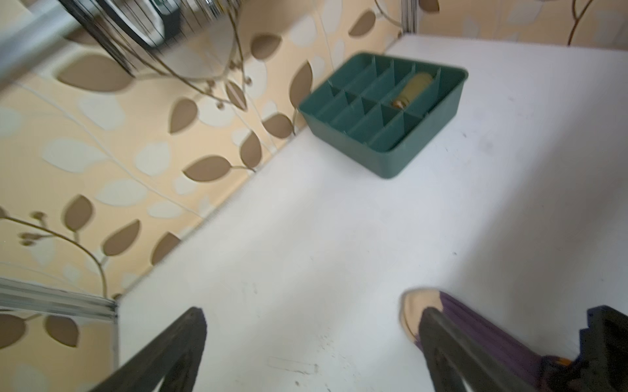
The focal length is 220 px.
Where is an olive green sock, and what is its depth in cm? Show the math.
Location: (414, 89)
Edges: (395, 107), (428, 73)
Span in pixels = sqrt((428 - 395)^2 + (107 - 73)^2) = 47 px
Actual span: about 9.8 cm
Depth = focal length * actual span / span in pixels = 220 * 9.8 / 47 = 45.9 cm
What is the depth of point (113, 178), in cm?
46.3
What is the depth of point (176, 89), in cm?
45.5
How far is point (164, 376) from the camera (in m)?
0.072
